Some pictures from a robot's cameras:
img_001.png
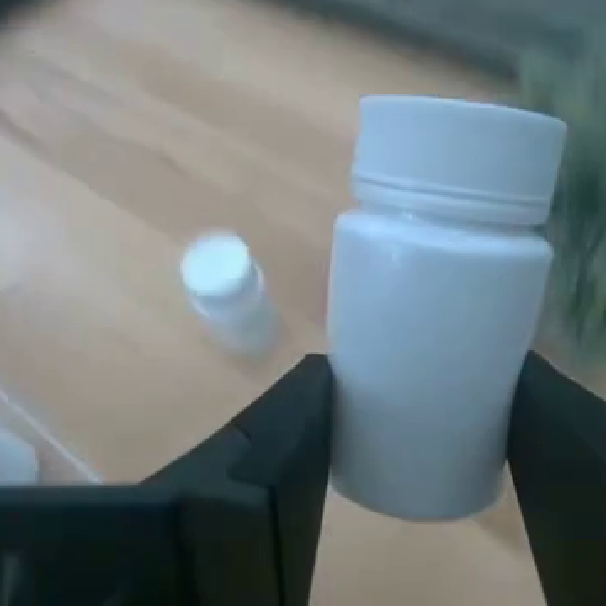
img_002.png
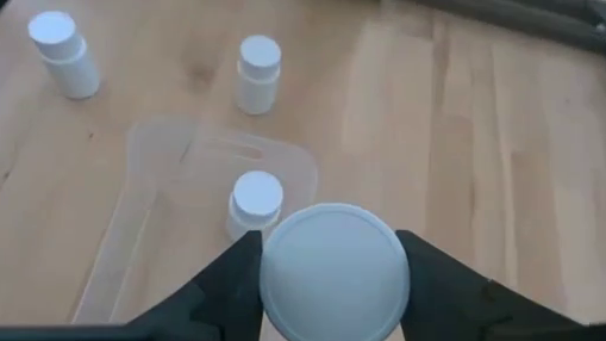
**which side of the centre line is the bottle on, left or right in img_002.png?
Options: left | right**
left

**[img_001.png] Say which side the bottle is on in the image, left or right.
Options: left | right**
right

